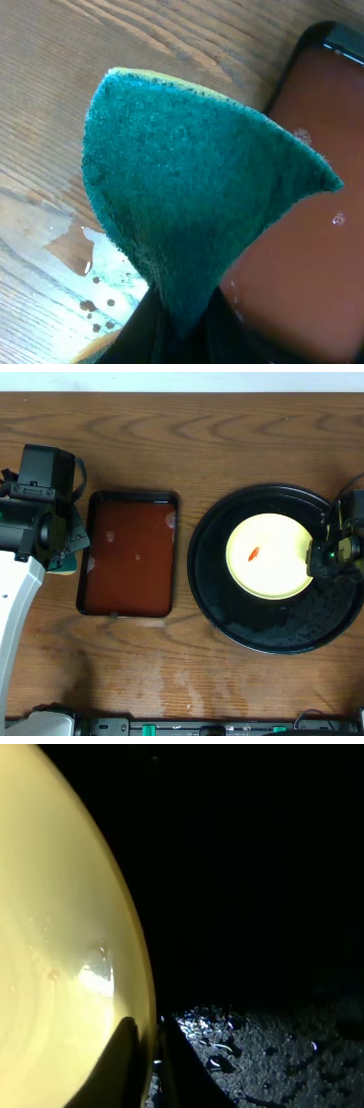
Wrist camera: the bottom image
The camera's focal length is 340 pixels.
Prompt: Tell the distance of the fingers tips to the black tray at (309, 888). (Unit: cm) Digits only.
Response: 6.2

